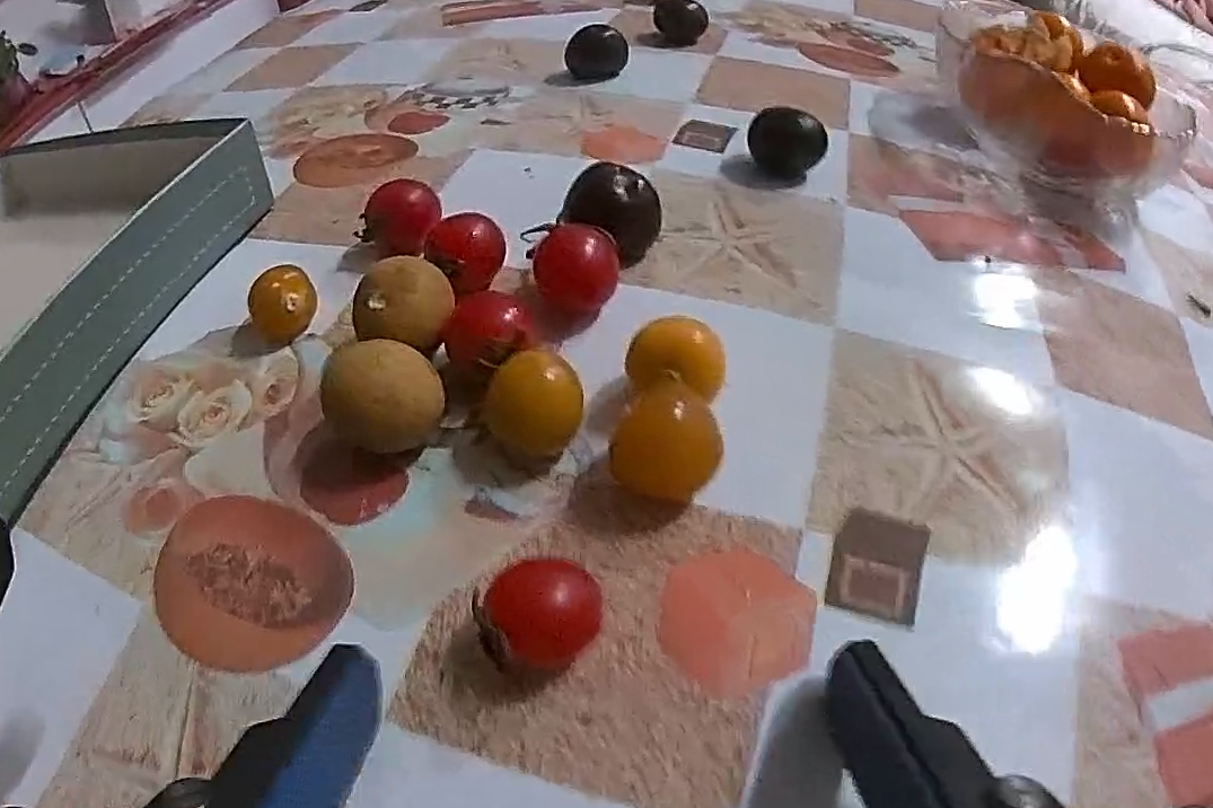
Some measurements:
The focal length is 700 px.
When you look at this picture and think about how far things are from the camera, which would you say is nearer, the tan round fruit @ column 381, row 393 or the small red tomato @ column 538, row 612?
small red tomato
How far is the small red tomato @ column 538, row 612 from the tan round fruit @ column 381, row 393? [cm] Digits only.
5.8
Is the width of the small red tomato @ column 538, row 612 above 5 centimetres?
No.
